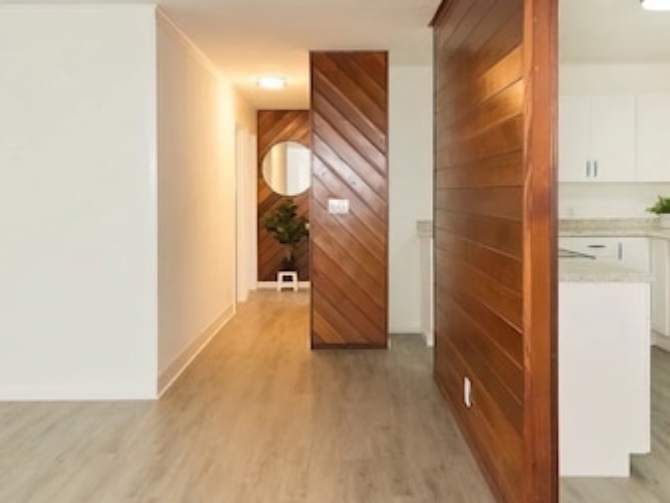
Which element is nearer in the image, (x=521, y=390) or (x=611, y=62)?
(x=521, y=390)

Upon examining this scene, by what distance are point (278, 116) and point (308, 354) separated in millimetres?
4792

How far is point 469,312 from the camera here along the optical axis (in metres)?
3.59

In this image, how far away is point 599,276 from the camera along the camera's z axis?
307 centimetres

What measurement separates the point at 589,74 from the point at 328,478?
15.7 feet

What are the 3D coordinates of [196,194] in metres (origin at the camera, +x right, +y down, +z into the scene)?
(-1.16, -0.49, 5.65)

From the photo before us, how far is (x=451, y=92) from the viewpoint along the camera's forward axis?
4.07 m

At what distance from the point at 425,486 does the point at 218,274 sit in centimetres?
405

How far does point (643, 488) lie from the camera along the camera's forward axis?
3.03 m

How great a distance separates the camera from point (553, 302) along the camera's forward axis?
243cm

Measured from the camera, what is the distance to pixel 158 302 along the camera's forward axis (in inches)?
176

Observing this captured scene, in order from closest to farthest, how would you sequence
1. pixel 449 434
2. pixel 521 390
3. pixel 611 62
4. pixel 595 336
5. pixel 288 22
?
pixel 521 390 → pixel 595 336 → pixel 449 434 → pixel 288 22 → pixel 611 62

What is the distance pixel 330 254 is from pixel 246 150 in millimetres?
3540

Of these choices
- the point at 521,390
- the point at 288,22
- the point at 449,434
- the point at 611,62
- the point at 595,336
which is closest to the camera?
the point at 521,390

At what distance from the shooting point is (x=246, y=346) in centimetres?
600

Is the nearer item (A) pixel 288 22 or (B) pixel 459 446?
(B) pixel 459 446

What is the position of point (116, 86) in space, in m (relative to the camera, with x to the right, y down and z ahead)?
(-1.42, -1.08, 4.37)

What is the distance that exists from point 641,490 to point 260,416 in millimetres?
2119

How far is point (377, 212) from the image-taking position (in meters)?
5.79

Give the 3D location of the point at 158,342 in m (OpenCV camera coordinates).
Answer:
(-1.16, 0.59, 4.49)

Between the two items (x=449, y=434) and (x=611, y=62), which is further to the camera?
(x=611, y=62)

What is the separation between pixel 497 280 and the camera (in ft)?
9.68

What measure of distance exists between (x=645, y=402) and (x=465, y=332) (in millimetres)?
966
